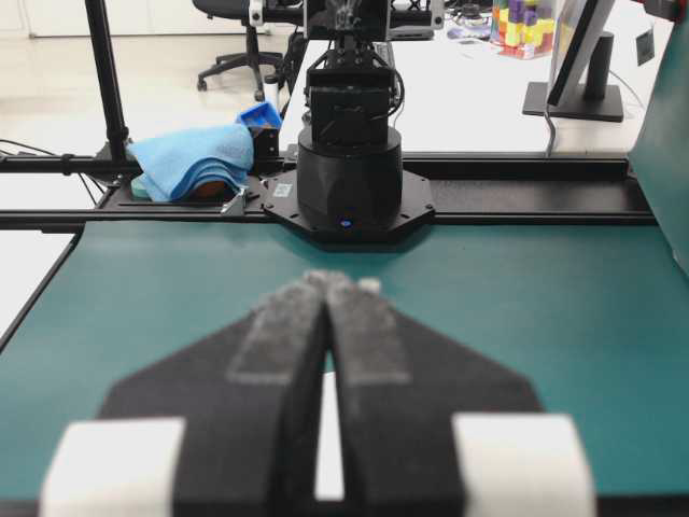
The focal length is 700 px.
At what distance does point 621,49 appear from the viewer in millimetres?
1440

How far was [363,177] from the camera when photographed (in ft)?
2.362

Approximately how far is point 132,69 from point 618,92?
137.22 inches

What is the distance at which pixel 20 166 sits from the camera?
92.4cm

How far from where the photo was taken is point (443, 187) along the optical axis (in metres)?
0.901

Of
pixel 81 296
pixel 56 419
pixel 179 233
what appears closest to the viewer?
pixel 56 419

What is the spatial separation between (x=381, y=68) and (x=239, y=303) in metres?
0.264

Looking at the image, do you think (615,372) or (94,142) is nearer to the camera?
(615,372)

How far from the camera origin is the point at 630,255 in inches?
30.11

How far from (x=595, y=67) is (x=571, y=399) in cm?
86.1

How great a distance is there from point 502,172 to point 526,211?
0.105 meters

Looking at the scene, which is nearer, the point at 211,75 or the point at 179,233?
the point at 179,233

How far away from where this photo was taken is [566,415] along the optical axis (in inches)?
21.54

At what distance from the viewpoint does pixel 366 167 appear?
0.715 m

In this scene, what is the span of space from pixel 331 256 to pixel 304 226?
0.048 meters

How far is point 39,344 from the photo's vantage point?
60.8 cm

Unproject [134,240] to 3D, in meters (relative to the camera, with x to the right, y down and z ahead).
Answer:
(-0.225, -0.031, 0.762)

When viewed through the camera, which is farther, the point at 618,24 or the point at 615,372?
the point at 618,24

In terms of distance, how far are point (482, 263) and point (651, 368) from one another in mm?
204

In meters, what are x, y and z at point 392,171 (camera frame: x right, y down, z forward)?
(0.055, -0.103, 0.740)

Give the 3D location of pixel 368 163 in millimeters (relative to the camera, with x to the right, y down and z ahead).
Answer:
(29, -108, 713)

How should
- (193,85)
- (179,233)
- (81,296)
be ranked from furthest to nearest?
(193,85) > (179,233) > (81,296)

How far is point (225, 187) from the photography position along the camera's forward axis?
857 mm
